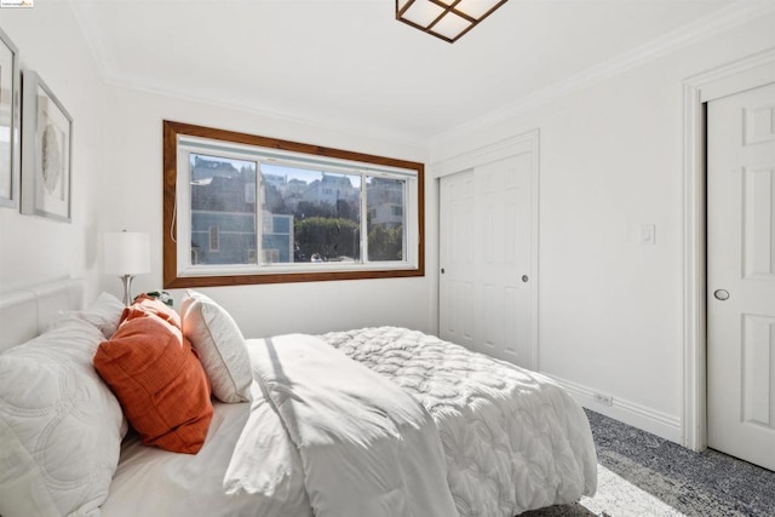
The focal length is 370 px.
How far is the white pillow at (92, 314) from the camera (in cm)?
146.6
